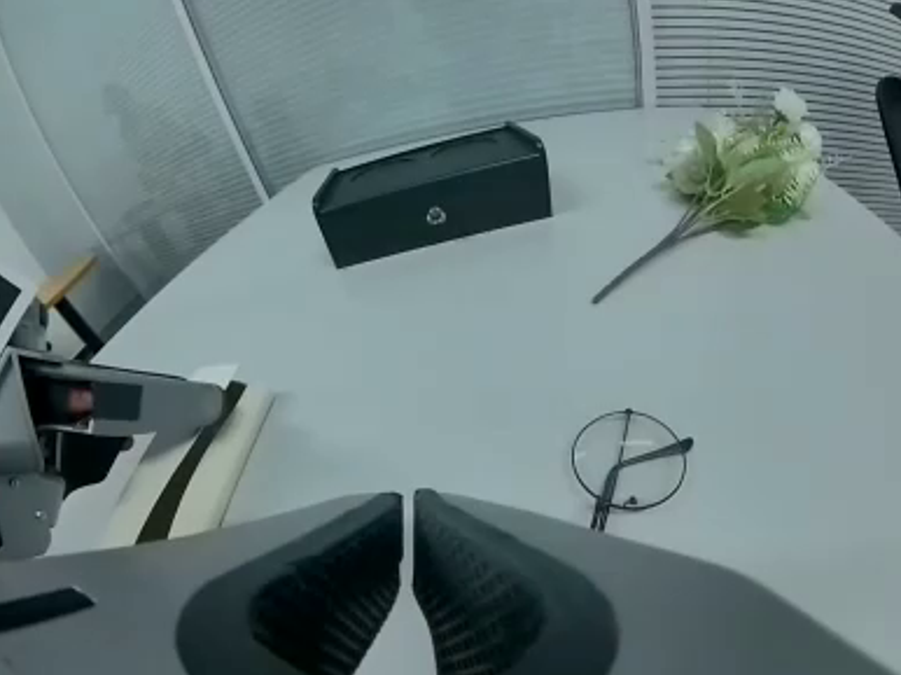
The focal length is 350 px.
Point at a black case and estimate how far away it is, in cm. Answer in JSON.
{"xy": [479, 183], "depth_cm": 33.7}
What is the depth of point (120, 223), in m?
1.32
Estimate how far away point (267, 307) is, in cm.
37.9
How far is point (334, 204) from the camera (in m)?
0.36
